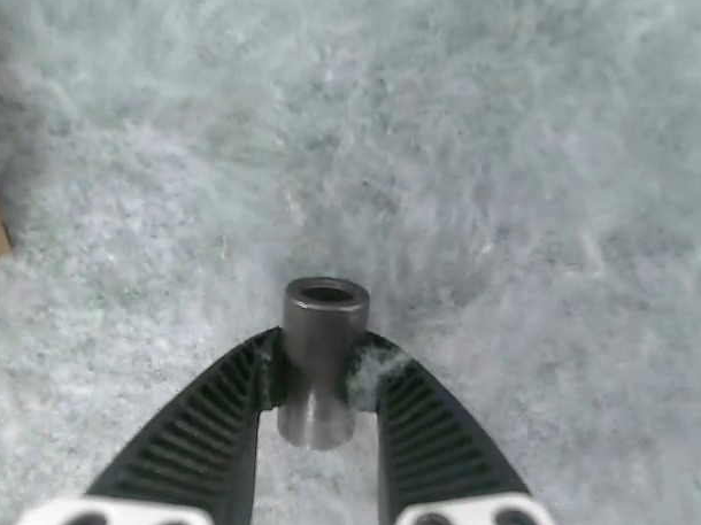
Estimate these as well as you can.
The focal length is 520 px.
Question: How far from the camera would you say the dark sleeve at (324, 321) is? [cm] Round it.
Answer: Approximately 11 cm.

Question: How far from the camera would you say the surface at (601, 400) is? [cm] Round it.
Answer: Approximately 13 cm.

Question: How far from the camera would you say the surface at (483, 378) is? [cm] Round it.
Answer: Approximately 13 cm.

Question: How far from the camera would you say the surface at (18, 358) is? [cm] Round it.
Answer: Approximately 14 cm.

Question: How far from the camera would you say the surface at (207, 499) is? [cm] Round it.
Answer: Approximately 8 cm.

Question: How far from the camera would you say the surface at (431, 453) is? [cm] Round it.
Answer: Approximately 9 cm.

